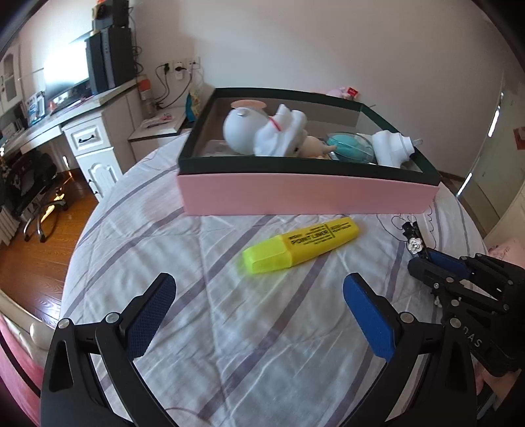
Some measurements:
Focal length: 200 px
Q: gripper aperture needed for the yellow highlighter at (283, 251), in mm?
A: Maybe 25 mm.
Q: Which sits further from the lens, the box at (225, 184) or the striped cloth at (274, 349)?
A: the box
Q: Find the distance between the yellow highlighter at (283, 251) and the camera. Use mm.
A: Its depth is about 142 mm.
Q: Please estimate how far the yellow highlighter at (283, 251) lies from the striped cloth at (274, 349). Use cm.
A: I'd say 6.8 cm.
